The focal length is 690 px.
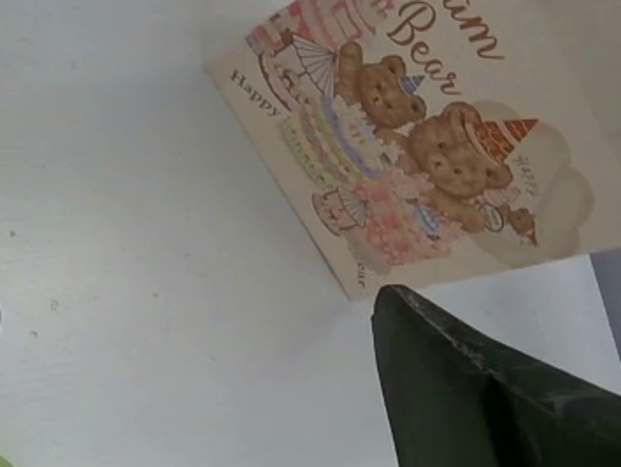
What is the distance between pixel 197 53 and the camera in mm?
484

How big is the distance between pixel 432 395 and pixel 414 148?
32.7 cm

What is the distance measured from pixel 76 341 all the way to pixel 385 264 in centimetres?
22.7

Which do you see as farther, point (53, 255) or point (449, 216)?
point (449, 216)

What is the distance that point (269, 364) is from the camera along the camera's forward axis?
464 millimetres

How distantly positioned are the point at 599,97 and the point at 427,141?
97 millimetres

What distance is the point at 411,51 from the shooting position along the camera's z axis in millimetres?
395

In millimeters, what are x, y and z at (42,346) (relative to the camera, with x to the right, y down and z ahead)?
(-143, 61, 355)

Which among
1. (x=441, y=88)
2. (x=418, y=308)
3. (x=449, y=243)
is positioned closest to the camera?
(x=418, y=308)

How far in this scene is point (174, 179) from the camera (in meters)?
0.444

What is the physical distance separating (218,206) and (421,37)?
0.557 feet

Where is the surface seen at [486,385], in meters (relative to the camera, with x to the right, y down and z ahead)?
(0.023, 0.020, 0.094)

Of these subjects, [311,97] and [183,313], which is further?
[311,97]

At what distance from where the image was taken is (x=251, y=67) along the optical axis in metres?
0.465

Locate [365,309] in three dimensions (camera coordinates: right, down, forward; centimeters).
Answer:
(4.1, 5.8, 53.9)

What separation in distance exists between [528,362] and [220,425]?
1.135 ft

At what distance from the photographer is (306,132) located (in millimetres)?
474

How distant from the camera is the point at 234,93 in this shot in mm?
484

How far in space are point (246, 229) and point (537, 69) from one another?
210mm

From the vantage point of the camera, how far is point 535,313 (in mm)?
717

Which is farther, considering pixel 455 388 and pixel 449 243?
pixel 449 243

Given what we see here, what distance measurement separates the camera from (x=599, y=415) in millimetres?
83

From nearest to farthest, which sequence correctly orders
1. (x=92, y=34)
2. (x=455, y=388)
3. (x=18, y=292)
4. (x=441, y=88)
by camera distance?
(x=455, y=388) < (x=18, y=292) < (x=441, y=88) < (x=92, y=34)
